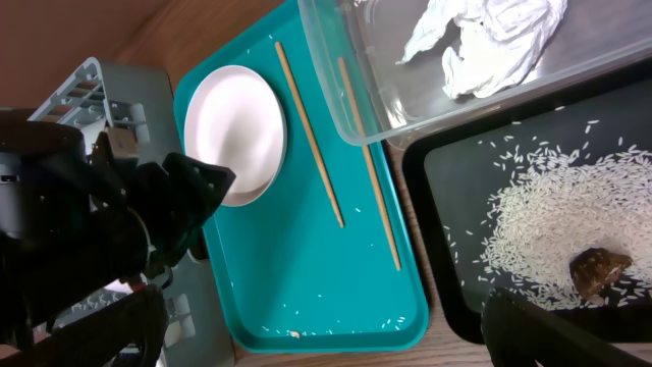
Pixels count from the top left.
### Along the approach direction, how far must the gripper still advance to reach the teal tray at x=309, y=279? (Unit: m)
0.256 meters

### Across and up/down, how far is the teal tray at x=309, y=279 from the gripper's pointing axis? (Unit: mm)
left: 19 millimeters, down: 214 millimeters

